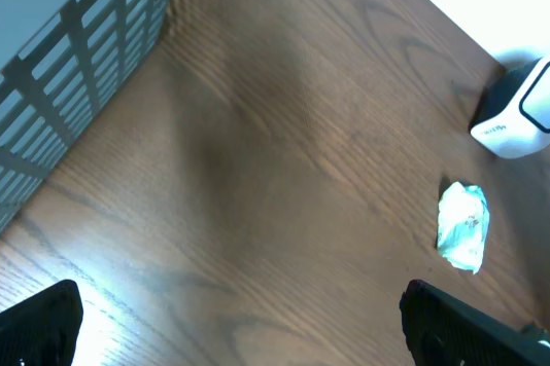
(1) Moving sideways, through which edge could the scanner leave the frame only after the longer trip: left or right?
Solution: Left
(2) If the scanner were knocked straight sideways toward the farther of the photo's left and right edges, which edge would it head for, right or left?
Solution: Left
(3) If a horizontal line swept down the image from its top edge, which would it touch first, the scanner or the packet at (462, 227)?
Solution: The scanner
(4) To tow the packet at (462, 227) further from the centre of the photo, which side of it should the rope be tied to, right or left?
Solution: Right
